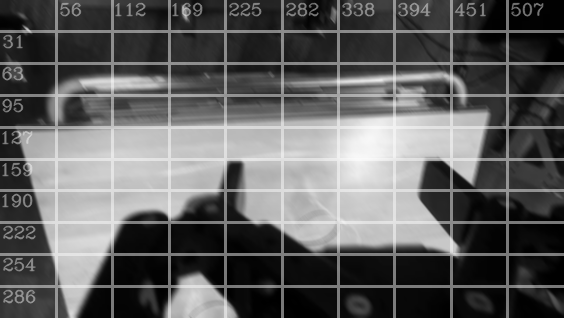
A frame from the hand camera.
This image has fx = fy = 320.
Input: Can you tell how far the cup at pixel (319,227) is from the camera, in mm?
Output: 540
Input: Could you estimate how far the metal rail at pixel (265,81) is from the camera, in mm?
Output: 506
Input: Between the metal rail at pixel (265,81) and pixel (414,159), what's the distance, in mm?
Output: 282
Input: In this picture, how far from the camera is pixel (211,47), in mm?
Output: 1183
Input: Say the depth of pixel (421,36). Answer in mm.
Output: 1332
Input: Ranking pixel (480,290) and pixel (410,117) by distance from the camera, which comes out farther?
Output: pixel (410,117)
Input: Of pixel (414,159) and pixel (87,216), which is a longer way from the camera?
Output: pixel (414,159)
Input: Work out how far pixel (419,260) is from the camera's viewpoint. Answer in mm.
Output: 90
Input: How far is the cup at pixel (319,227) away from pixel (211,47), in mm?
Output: 889
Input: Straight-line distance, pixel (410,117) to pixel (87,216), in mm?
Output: 513
